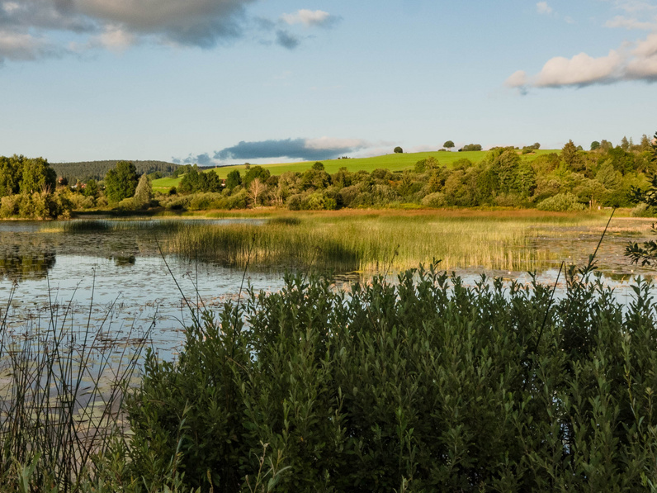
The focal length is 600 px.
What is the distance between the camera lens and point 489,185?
5981 centimetres

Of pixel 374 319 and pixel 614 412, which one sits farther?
pixel 374 319

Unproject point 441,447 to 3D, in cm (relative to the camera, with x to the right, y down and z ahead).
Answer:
(58, 107, 347)

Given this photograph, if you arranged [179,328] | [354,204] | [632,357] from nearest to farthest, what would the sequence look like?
[632,357]
[179,328]
[354,204]

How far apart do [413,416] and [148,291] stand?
12.4 metres

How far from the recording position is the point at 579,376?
3544 mm

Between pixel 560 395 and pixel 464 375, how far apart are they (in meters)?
0.54

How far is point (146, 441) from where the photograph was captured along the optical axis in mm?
3305

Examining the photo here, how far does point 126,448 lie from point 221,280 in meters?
12.9

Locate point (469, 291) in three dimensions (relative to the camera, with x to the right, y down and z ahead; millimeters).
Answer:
(1055, 330, 4945)

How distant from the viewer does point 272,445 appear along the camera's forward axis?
300 cm

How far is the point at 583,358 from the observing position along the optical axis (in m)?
3.98

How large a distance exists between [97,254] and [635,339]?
77.5 ft

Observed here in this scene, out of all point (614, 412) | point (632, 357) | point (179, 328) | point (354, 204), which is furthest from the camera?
point (354, 204)

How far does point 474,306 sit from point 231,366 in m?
1.79

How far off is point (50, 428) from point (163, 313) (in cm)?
740

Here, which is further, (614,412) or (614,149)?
(614,149)

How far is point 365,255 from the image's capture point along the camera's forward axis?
20307mm

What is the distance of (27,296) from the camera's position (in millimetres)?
13890

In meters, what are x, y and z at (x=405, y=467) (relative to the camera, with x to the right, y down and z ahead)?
(0.36, 1.11, 3.25)

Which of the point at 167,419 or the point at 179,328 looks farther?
the point at 179,328

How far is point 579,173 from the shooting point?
61.6 metres

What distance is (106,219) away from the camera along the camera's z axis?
199 feet
